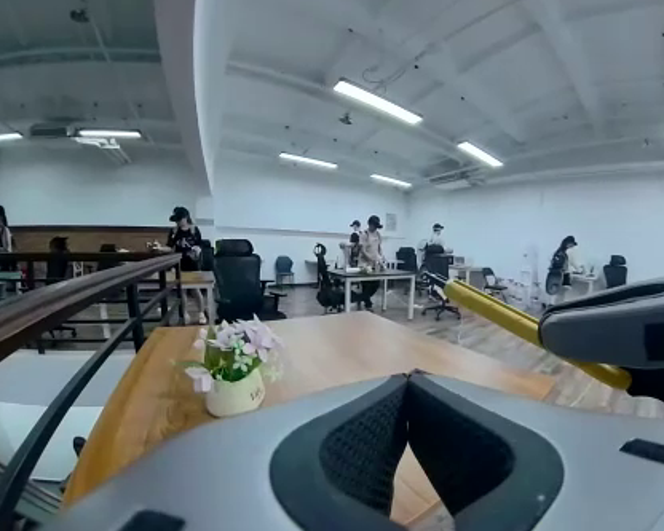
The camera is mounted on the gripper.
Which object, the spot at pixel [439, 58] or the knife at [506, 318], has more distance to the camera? The spot at pixel [439, 58].
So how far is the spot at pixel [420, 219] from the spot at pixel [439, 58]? Around 4.74 metres.
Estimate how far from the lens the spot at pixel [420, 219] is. Around 6.71 metres.
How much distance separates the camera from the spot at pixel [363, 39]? Around 2.27 metres.
